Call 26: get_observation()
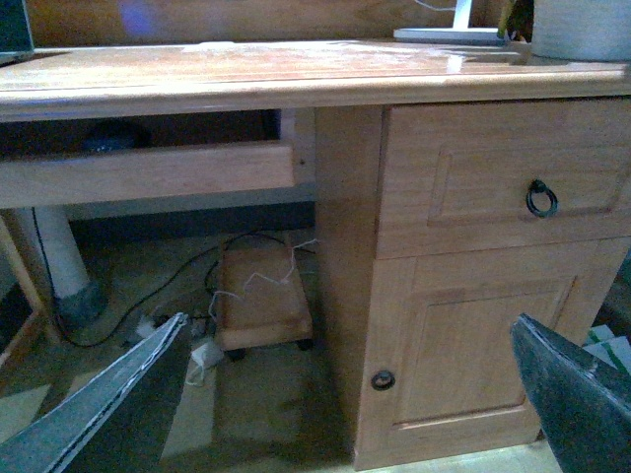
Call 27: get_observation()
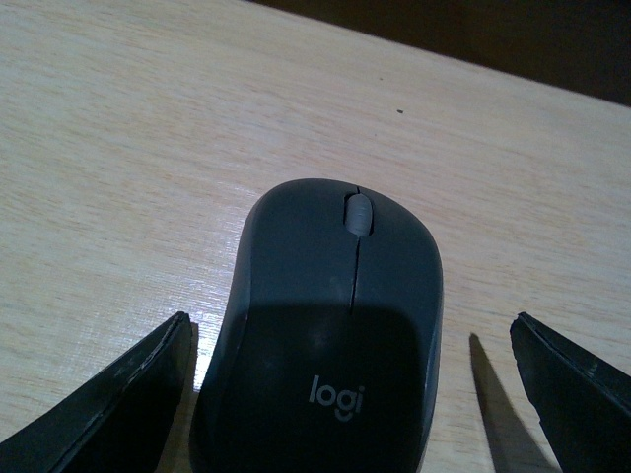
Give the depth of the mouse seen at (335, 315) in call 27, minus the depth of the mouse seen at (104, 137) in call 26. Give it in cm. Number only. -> -30.0
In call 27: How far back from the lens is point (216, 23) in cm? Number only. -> 15.6
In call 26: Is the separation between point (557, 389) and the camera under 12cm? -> yes
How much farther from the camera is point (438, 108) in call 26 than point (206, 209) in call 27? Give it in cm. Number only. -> 28.3
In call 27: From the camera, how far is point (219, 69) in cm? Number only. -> 14.8
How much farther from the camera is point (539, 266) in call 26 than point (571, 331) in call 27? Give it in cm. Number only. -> 43.1
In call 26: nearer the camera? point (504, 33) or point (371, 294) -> point (371, 294)
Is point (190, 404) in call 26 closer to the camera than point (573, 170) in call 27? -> no
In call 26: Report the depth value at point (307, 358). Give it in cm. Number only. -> 109.0
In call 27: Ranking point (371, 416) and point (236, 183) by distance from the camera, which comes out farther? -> point (236, 183)
